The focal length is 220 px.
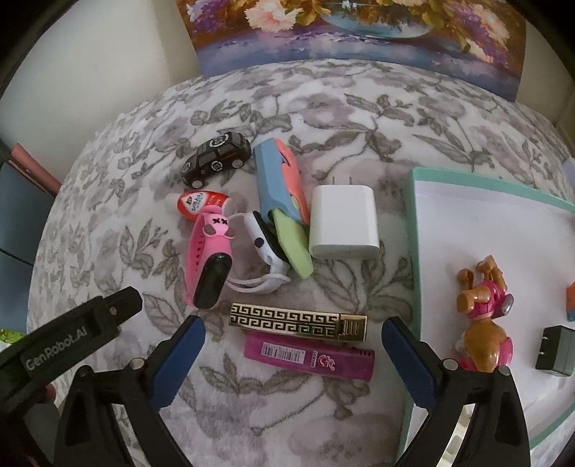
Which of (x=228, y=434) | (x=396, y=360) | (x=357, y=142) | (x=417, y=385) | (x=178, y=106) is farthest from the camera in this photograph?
(x=178, y=106)

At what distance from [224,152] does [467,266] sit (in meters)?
0.215

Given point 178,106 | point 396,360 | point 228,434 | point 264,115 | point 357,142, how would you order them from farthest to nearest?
point 178,106
point 264,115
point 357,142
point 228,434
point 396,360

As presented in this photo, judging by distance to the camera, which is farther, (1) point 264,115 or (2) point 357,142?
(1) point 264,115

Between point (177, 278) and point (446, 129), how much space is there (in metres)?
0.298

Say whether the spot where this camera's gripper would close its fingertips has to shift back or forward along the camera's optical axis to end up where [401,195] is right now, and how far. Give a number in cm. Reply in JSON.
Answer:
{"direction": "forward", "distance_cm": 2.1}

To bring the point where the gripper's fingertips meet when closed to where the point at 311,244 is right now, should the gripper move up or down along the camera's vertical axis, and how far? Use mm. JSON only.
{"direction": "up", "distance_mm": 41}

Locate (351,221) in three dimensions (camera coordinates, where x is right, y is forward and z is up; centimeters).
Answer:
(3.5, 12.5, 1.9)

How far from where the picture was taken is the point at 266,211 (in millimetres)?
129

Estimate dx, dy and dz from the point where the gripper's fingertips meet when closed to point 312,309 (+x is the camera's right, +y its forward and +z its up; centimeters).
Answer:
(1.3, 0.9, 0.0)

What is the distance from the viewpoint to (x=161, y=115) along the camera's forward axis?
10.99 inches

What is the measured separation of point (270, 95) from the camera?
224mm

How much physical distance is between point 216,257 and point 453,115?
289 mm

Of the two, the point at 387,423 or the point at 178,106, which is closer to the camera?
the point at 387,423

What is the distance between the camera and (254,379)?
129 millimetres

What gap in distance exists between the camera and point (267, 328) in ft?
0.394

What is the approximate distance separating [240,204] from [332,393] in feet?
0.512

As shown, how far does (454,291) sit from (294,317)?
10.9 cm

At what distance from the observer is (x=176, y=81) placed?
0.349m

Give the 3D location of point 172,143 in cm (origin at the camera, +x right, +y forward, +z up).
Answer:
(-15.6, 23.2, 14.3)

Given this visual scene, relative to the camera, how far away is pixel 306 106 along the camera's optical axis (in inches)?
7.99

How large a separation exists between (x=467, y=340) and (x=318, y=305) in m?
0.098

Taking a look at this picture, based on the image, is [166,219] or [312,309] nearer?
[312,309]

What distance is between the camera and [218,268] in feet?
0.396

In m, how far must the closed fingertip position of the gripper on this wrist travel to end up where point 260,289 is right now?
0.024

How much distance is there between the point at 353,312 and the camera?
132 mm

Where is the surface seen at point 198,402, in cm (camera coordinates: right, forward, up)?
(-7.0, 12.8, -11.2)
